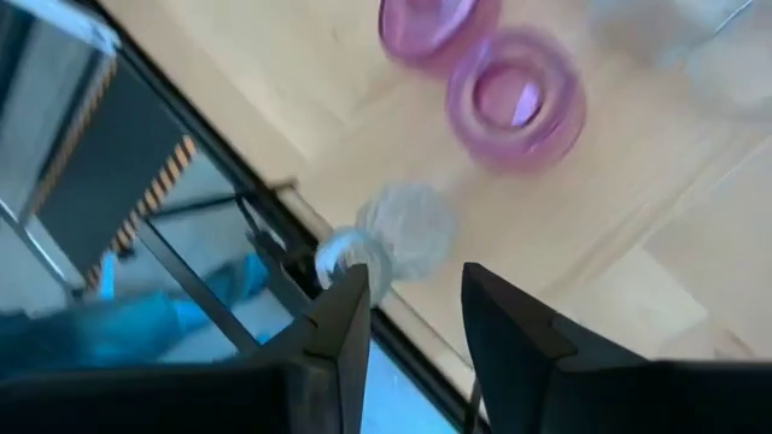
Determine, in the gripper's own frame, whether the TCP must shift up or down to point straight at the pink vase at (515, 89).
Up
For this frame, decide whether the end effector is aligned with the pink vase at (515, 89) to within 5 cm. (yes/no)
No
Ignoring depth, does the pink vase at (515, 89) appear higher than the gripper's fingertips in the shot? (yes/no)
Yes
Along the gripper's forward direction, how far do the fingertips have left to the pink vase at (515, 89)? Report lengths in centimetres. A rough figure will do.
13 cm
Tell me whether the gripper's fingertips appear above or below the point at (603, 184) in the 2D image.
Below
